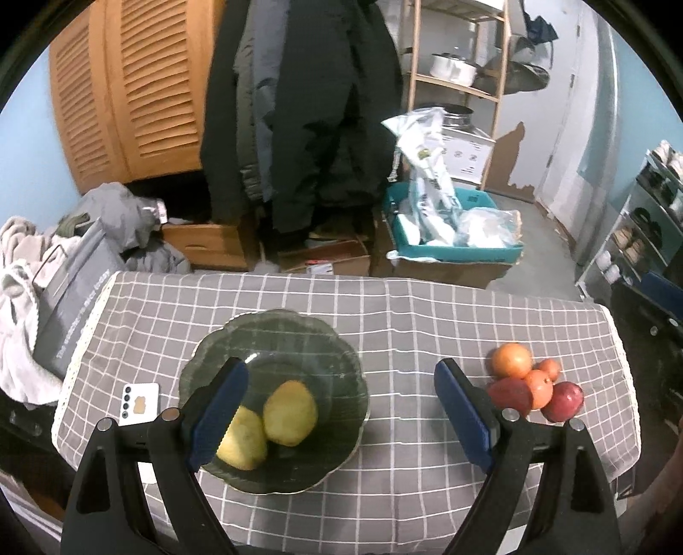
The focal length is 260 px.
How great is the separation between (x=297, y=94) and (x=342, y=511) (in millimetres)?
662

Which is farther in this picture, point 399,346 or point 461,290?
point 461,290

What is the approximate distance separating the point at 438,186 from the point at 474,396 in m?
0.554

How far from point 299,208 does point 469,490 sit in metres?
0.619

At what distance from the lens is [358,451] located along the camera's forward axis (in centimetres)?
27.0

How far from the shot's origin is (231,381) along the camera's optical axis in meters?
0.091

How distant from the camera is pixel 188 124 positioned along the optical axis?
20.00 inches

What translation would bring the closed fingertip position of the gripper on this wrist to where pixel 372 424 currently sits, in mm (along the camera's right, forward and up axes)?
(39, 152, -129)

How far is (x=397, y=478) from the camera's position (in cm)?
23.1

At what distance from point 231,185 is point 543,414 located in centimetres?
79.8

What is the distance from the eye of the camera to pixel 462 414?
0.252 feet

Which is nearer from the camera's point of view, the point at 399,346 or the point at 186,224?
the point at 399,346

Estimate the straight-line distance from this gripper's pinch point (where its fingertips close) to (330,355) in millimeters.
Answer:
211

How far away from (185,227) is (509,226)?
994 mm

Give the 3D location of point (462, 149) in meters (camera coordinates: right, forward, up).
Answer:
(0.372, 0.654, 0.423)

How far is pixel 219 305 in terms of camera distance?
1.315 ft

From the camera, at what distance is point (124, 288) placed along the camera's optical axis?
0.393m

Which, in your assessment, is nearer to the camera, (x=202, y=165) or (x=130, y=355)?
(x=130, y=355)

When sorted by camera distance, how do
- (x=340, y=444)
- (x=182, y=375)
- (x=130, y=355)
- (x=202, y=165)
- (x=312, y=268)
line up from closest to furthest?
(x=340, y=444) → (x=182, y=375) → (x=130, y=355) → (x=202, y=165) → (x=312, y=268)

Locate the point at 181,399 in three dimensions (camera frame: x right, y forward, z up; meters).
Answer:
(-0.202, 0.267, -0.142)

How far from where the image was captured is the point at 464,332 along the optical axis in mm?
387

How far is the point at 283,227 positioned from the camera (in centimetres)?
60.1

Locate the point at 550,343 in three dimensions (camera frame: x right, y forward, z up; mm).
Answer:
(403, 375, -107)

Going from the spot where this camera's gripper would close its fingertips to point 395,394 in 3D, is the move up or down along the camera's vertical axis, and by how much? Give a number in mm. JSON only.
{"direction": "down", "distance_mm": 99}

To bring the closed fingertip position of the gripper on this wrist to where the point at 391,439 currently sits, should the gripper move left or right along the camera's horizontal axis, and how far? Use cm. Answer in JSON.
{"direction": "right", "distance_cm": 5.9}

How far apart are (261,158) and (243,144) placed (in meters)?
0.055

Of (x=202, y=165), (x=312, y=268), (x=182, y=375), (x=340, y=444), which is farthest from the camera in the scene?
(x=312, y=268)
